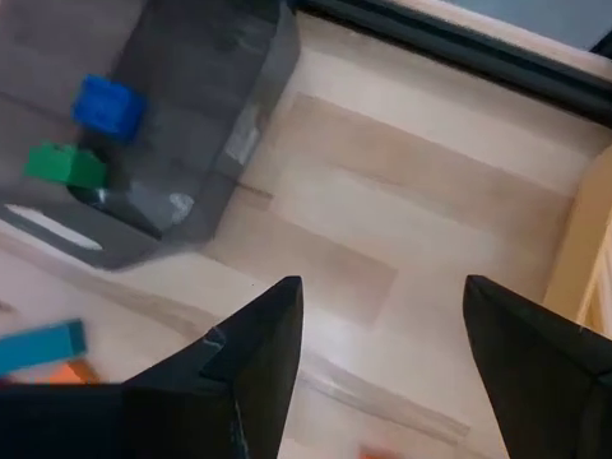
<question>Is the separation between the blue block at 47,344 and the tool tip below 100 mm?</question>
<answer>nope</answer>
